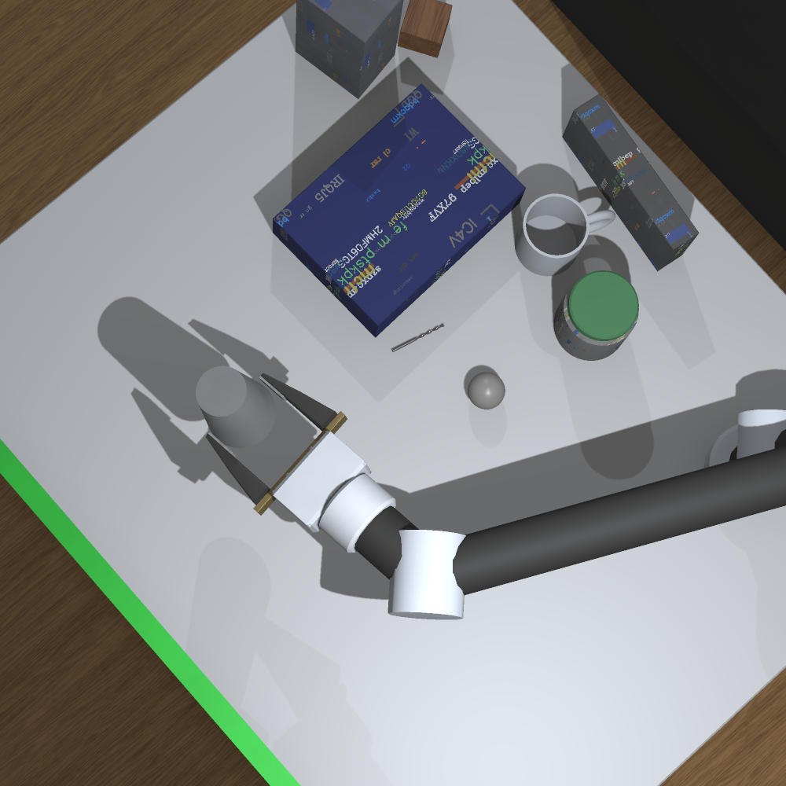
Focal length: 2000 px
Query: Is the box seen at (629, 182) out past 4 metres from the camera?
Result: No
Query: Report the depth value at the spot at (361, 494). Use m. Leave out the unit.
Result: 1.90
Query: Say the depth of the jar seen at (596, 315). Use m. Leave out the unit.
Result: 2.06
